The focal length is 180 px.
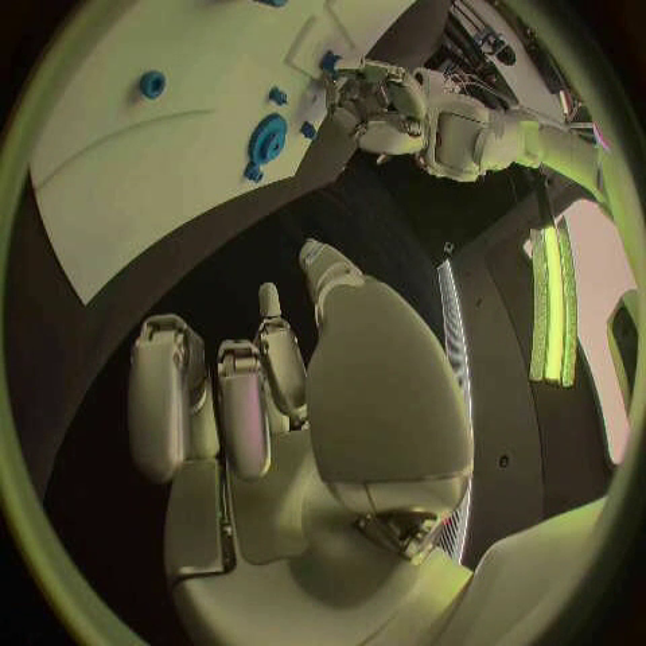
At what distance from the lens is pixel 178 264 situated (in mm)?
211

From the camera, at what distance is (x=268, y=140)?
0.17 metres

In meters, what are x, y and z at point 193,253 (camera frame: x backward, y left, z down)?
(-0.232, 0.194, -0.086)

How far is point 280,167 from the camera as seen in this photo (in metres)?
0.27

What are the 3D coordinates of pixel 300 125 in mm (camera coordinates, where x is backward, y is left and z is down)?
(-218, 28, -247)

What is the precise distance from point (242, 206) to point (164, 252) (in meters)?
0.16

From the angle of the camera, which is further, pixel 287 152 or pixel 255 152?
pixel 287 152

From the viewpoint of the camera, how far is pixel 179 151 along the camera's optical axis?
9.9cm

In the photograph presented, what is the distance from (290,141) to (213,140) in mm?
155

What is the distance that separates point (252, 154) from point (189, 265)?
0.17 m

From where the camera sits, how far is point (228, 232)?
11.42 inches

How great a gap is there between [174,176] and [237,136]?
0.08 meters

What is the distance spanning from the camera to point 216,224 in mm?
242

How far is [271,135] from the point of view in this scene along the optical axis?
0.17 metres

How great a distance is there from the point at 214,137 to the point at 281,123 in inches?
3.60

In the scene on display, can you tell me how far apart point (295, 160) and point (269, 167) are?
0.08 metres

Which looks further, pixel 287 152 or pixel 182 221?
pixel 287 152

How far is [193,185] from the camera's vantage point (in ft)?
0.46

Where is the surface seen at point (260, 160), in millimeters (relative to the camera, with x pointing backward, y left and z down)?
(-193, 76, -169)

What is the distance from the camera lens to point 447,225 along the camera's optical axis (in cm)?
219.9
